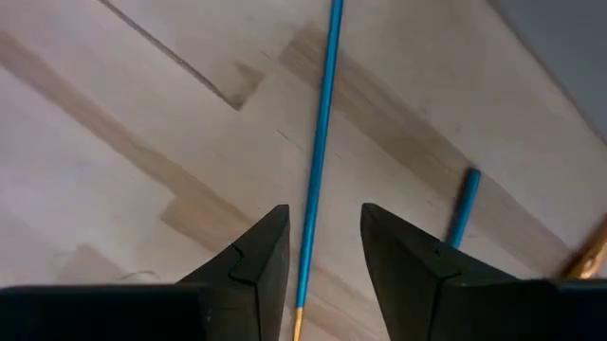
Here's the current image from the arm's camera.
To get the thin teal stick at column 304, row 271 straight ahead of the gripper, up or down in its camera view?
[a] up
[b] down
-> b
If we only count the gripper's forward direction, how far is the thin teal stick at column 304, row 271 from the fingertips?
-> 0.014 metres
How far to the left or right of where the gripper is pointing is the thin teal stick at column 304, row 271?
-> Left by 0.009 metres
